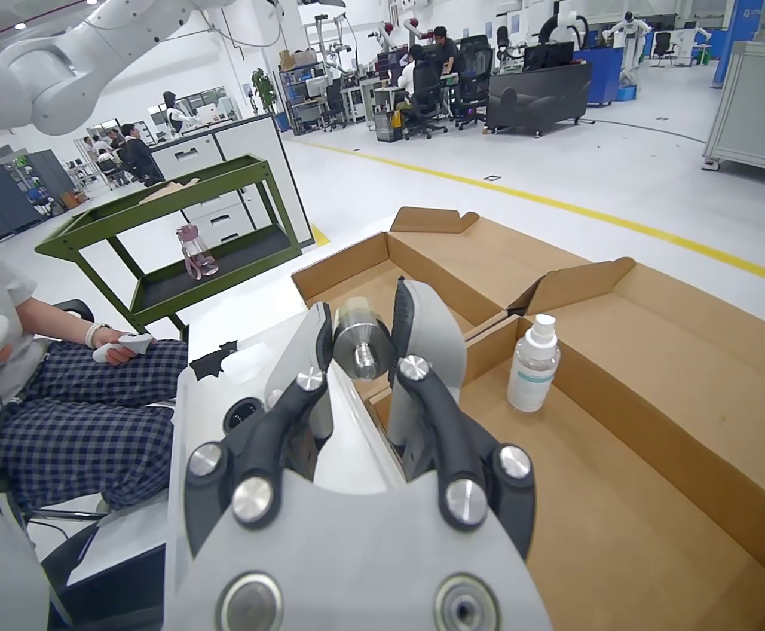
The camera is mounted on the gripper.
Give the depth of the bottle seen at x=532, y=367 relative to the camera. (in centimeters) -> 26.3 cm
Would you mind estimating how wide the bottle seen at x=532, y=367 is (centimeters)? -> 4.0 cm
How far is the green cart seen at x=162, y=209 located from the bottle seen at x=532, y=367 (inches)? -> 40.2 in
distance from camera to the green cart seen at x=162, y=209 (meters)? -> 0.843 m
